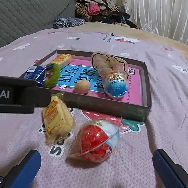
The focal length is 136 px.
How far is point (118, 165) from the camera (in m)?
0.169
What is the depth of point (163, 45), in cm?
76.4
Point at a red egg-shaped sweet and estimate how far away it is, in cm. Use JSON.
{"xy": [96, 141], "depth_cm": 14.5}
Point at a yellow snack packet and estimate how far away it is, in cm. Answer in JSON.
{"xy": [57, 118], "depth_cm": 19.0}
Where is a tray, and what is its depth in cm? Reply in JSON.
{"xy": [110, 107], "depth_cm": 24.7}
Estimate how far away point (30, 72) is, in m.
0.279
